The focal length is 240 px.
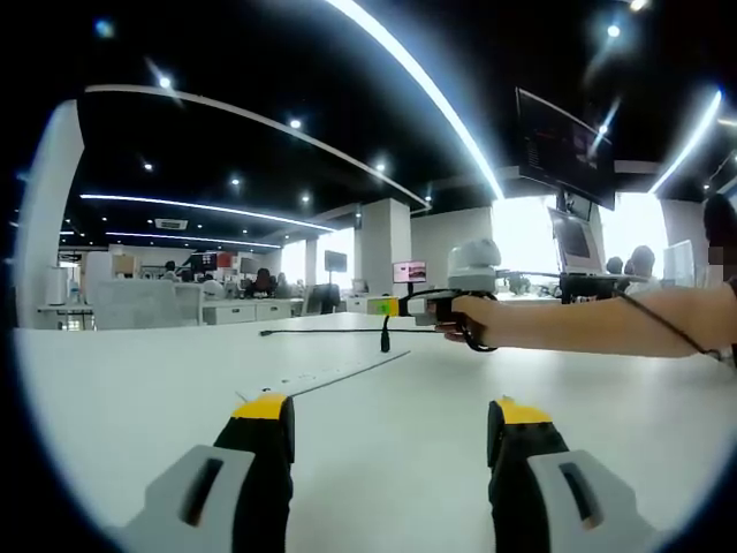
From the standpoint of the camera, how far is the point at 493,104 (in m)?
2.004

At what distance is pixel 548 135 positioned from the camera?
61.4 centimetres

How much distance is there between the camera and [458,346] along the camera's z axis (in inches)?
18.04

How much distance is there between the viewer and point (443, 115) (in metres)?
1.939

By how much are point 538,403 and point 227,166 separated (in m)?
4.444

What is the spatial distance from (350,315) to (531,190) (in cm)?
433.1

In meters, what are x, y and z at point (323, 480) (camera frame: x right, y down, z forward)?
(-0.038, 0.121, 0.109)

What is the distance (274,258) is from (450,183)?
5245 mm

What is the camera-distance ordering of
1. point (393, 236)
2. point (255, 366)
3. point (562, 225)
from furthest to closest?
point (393, 236) > point (562, 225) > point (255, 366)

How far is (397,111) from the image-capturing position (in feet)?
7.731

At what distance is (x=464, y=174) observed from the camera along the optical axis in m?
3.896

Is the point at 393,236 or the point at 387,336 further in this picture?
the point at 393,236

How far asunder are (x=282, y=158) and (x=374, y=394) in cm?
394.9

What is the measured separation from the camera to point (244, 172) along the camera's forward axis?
3.338m

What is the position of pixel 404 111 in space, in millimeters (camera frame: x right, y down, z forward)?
(230, -2040, 2349)

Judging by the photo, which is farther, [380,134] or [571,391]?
[380,134]

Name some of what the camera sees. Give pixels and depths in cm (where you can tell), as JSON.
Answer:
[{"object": "small dark plug", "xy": [385, 341], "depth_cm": 42.2}, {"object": "black cable", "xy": [346, 331]}, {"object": "flat white socket strip", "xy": [334, 372], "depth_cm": 31.8}, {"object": "white bench", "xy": [139, 392]}]

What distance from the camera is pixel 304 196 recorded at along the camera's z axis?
466.3 centimetres
